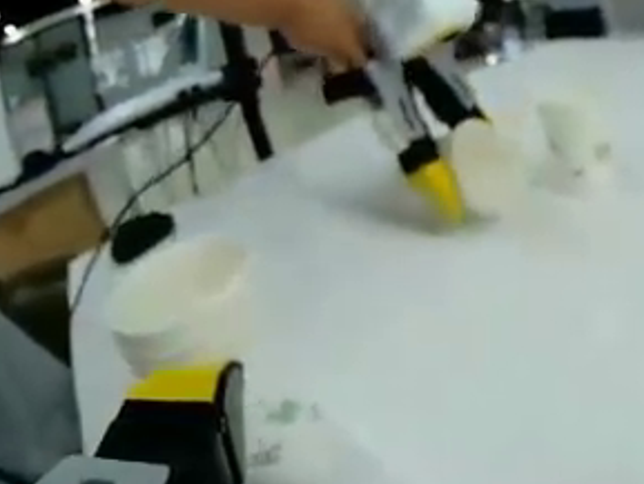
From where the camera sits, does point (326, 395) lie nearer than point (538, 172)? yes
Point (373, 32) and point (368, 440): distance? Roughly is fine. approx. 27 cm
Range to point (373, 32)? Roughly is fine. approx. 32 cm
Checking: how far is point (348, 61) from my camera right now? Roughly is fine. approx. 34 cm
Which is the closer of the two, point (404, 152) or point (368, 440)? point (368, 440)
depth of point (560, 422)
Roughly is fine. approx. 19 cm
